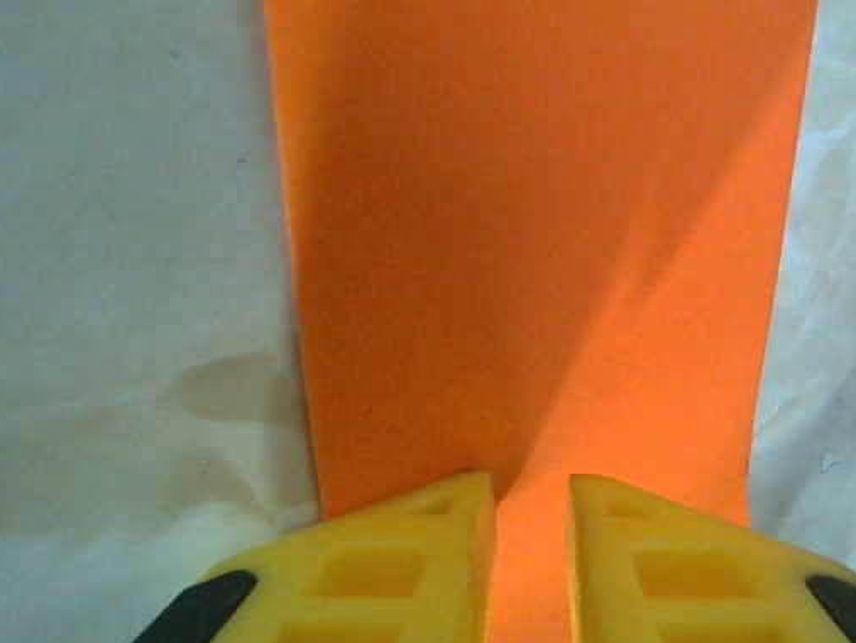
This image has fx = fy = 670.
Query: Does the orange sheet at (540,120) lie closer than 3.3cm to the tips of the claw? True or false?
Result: false
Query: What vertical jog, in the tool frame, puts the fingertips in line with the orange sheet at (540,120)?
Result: 5.2cm up
